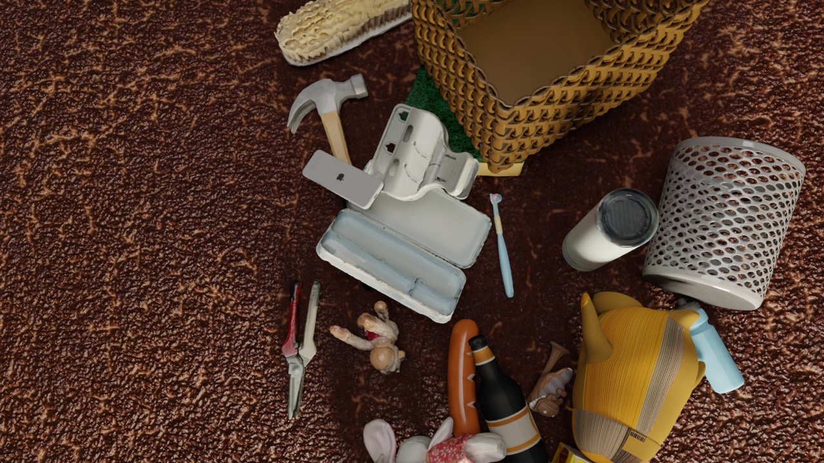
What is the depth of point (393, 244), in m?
0.798
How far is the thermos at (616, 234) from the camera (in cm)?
73.6
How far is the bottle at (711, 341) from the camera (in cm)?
79.0
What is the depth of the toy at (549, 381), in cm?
79.3
